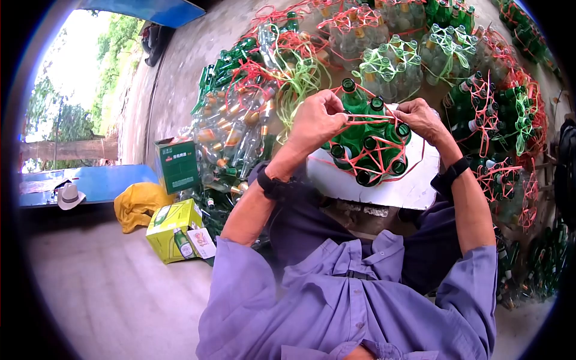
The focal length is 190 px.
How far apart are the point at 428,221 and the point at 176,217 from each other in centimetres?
105.5

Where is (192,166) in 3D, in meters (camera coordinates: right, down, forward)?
(-0.602, -0.079, 0.908)

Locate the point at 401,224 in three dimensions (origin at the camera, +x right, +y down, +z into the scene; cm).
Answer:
(43.7, 18.9, 69.6)

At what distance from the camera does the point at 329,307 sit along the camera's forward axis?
0.833 feet

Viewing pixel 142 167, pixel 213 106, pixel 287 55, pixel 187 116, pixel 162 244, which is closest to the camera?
pixel 162 244

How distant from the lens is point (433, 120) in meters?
0.261

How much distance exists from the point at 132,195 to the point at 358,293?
4.833 ft

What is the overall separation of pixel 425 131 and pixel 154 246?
44.73 inches

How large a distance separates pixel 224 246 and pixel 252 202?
0.096 metres

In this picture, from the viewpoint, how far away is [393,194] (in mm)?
540

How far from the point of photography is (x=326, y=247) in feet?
1.486

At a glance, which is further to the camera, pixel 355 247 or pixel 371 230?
pixel 371 230

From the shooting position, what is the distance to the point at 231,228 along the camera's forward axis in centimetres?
30.9

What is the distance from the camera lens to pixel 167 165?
76.9cm

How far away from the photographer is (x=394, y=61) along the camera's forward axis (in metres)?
0.498

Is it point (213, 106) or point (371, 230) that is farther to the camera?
point (213, 106)

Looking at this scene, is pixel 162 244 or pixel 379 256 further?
pixel 162 244

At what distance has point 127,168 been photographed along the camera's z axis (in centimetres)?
188.1

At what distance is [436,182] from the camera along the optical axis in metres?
0.306

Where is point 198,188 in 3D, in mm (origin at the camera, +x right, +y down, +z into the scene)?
(-709, 60, 1148)

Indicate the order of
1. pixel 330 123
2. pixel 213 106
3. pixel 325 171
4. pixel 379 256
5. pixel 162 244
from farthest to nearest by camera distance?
pixel 213 106, pixel 162 244, pixel 325 171, pixel 379 256, pixel 330 123

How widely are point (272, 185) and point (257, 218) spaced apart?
0.066 meters

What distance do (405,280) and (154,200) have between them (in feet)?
4.976
